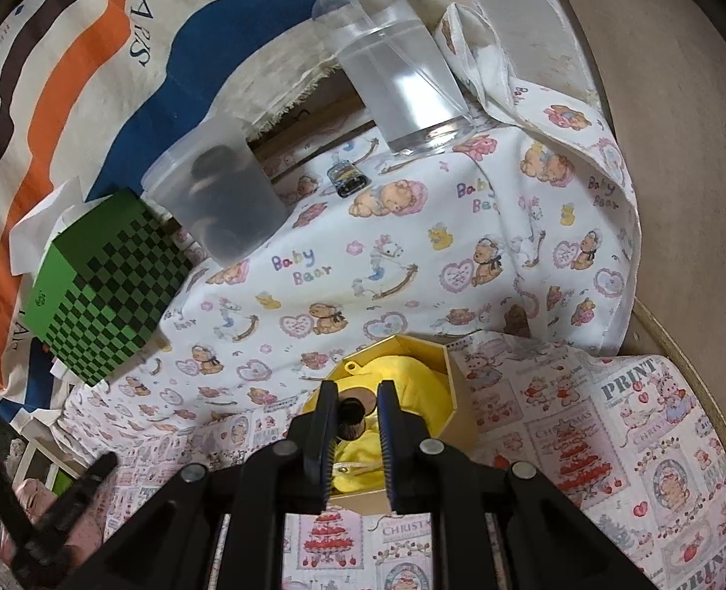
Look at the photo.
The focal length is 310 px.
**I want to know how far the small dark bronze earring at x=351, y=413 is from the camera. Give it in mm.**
Around 115 mm

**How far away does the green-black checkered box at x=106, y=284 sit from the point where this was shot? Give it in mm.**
Around 195 mm

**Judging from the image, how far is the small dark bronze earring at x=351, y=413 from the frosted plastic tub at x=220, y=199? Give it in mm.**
Around 175 mm

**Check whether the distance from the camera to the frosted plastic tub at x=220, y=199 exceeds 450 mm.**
No

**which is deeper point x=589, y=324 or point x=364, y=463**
Point x=589, y=324

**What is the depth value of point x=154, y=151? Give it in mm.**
Around 224 mm

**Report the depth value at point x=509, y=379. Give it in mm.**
Around 201 mm

